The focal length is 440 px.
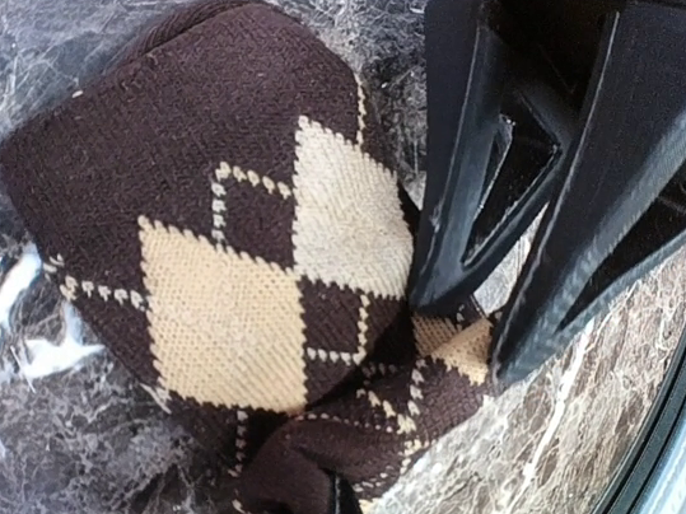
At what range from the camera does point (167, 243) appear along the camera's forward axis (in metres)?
0.078

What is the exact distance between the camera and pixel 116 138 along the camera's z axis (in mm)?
75

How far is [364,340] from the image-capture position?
0.323 feet

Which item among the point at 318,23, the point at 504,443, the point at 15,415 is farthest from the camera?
the point at 504,443

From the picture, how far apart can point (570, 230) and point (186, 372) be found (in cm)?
7.5

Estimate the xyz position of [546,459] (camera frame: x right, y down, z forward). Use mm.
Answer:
(79, 76, 143)

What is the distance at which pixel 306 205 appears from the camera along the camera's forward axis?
9.1 centimetres

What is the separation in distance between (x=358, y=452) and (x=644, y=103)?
0.082 meters

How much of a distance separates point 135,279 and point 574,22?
99 mm

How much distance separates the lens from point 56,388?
79 millimetres

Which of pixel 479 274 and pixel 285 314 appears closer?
pixel 285 314

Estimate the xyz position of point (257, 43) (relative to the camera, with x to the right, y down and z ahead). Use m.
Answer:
(-0.018, -0.046, 0.085)

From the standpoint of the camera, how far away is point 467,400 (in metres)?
0.093

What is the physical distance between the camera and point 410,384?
0.091m

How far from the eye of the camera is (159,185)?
0.078m

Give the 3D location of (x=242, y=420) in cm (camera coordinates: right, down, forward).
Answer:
(-2.0, 3.4, 8.4)

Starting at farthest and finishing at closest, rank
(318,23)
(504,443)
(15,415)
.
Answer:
(504,443)
(318,23)
(15,415)

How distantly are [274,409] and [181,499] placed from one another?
3.5 centimetres

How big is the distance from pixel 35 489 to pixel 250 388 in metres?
0.060

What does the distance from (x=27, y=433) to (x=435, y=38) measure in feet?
0.417

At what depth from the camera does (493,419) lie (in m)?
0.130

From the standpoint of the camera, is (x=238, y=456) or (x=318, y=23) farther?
(x=318, y=23)

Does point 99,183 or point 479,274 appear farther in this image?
point 479,274
